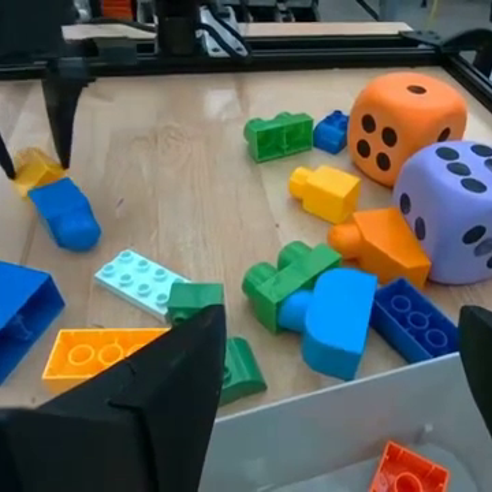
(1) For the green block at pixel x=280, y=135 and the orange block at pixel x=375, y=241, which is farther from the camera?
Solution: the green block
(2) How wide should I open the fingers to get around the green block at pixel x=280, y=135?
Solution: 3.6 cm
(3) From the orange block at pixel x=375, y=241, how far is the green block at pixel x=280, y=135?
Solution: 16.9 cm
